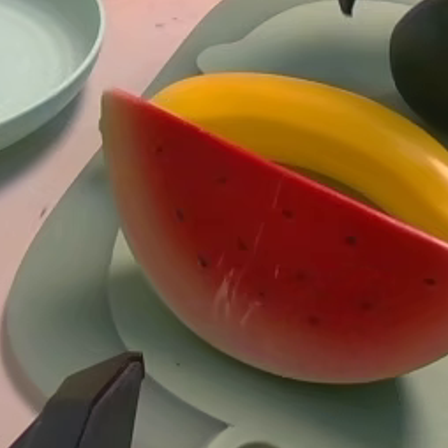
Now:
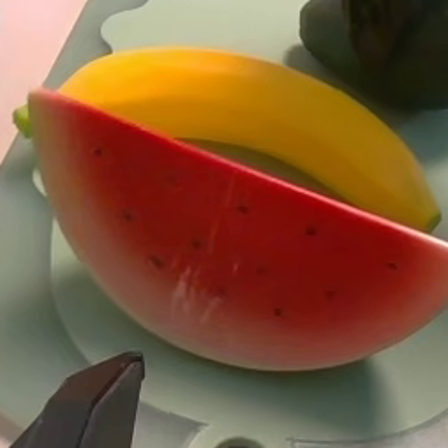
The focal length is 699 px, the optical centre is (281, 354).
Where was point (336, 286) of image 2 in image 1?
[372, 298]
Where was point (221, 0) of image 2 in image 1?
[316, 40]
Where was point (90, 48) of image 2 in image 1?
[184, 73]
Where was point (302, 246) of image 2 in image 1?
[342, 254]
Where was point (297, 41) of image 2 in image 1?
[389, 81]
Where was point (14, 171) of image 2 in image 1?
[95, 175]
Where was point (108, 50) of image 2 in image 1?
[198, 74]
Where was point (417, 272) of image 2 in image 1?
out of view
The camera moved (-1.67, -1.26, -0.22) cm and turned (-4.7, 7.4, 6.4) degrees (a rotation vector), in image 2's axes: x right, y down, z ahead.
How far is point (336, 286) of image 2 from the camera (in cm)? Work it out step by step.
In image 1: (372, 298)
Lens distortion: small
Without the rotation = (372, 298) rotated by (4.7, -7.4, -6.4) degrees = (272, 236)
Disparity in x = 272 − 336 = -64 px
Pixels from centre = 272 − 281 = -9 px
Depth = (focal length × move right − pixels from centre × move ahead) ÷ disparity = (699 × (-1.67) − (-9) × (-0.22)) ÷ (-64) = (-1167.33 − 1.98) ÷ (-64) = -1169.31 ÷ (-64) = 18.3 cm
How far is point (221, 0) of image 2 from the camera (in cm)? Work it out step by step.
In image 1: (316, 40)
Lens distortion: small
Without the rotation = (316, 40) rotated by (4.7, -7.4, -6.4) degrees = (185, -30)
Disparity in x = 185 − 221 = -36 px
Pixels from centre = 185 − 281 = -96 px
Depth = (focal length × move right − pixels from centre × move ahead) ÷ disparity = (699 × (-1.67) − (-96) × (-0.22)) ÷ (-36) = (-1167.33 − 21.12) ÷ (-36) = -1188.45 ÷ (-36) = 33.0 cm
